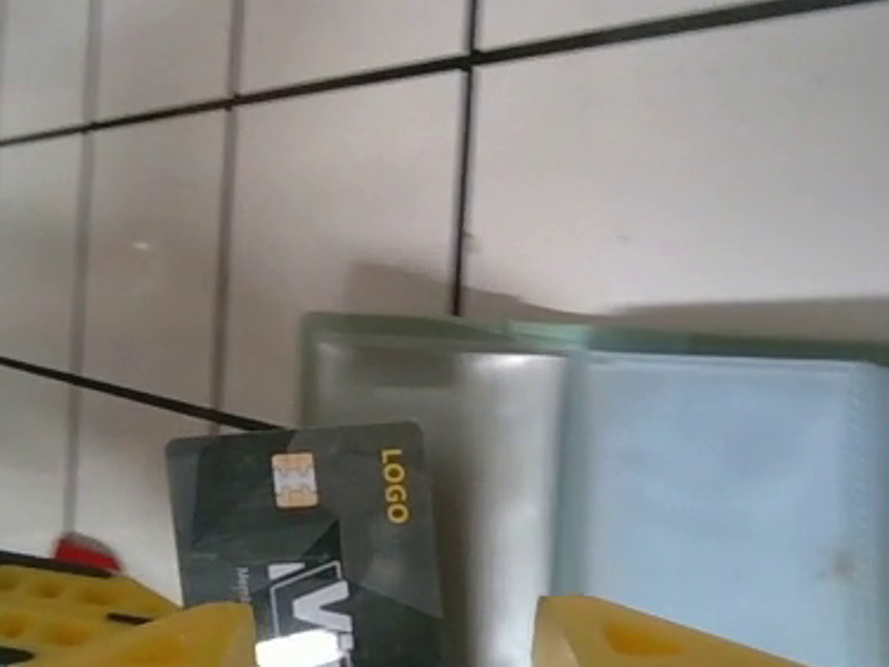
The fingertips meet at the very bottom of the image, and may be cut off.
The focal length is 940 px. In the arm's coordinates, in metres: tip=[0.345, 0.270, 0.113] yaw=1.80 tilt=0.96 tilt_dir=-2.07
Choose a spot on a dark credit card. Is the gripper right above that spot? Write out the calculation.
Dark credit card: pixel (306, 528)
Going straight down, the gripper lands at: (788, 546)
Gap right in the picture ≈ -0.085 m
Gap up in the picture ≈ 0.000 m
Picture right, in the arm's axes = (cos(yaw), sin(yaw)) = (cos(1.80), sin(1.80)) = (-0.227, 0.974)
Picture up, in the arm's axes = (-sin(yaw), cos(yaw)) = (-0.974, -0.227)
Move = gap right × picture right + gap up × picture up = -0.085 × (-0.227, 0.974) + 0.000 × (-0.974, -0.227) = (0.019, -0.083) m
Target = tip + move = (0.345, 0.270) + (0.019, -0.083) = (0.364, 0.187) m
Length of the move = √(0.019² + (-0.083)²) = 0.085 m
Lined up (within 0.02 m)? 0.085 ≥ 0.02, so no
